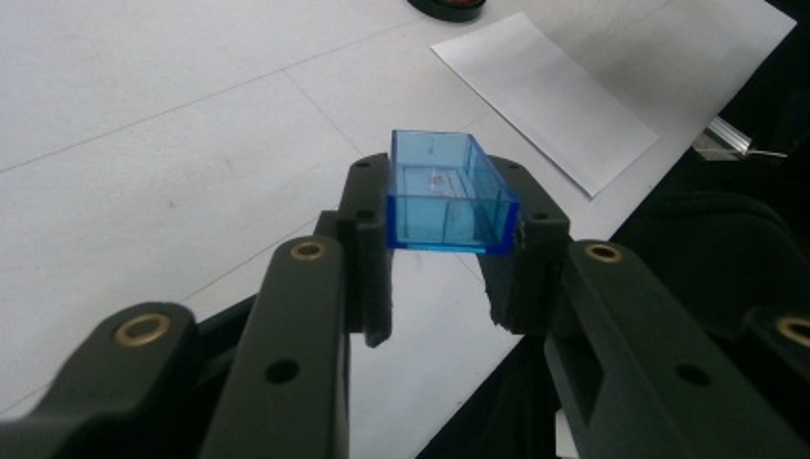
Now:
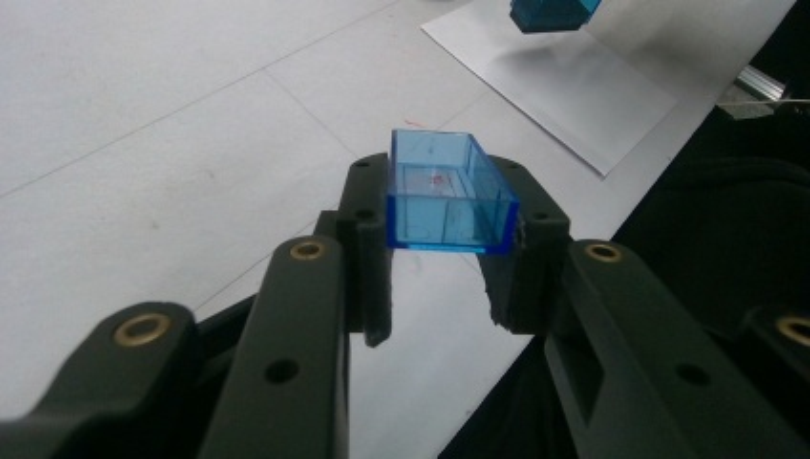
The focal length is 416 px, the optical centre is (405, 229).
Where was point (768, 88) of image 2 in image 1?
[736, 141]
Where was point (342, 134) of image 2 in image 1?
[354, 137]
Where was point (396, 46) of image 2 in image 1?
[407, 62]
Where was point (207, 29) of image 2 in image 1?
[231, 28]
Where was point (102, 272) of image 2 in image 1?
[117, 244]
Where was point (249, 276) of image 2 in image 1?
[258, 260]
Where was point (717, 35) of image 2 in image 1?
[695, 82]
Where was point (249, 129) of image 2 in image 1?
[266, 123]
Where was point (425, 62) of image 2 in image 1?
[433, 79]
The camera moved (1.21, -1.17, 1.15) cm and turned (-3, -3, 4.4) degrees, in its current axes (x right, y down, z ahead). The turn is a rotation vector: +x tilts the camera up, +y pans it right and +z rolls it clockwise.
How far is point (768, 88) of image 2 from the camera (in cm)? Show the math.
Match in image 1: (736, 141)
Lens distortion: small
Without the rotation = (736, 141) rotated by (3, 3, -4.4) degrees = (769, 86)
Disparity in y = 86 - 88 = -2 px, too small to triangulate
Depth by eye ≈ 116.5 cm
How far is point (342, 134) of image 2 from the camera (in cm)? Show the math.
Match in image 1: (354, 137)
Lens distortion: small
Without the rotation = (354, 137) rotated by (3, 3, -4.4) degrees = (368, 118)
Disparity in x = 368 - 342 = 26 px
Pixels from centre = 368 - 405 = -37 px
Depth = (focal length · move right - pixels from centre · move ahead) / disparity = (416 · 1.21 - (-37) · 1.15) / 26 = (503.36 - (-42.55)) / 26 = 545.91 / 26 = 21.0 cm
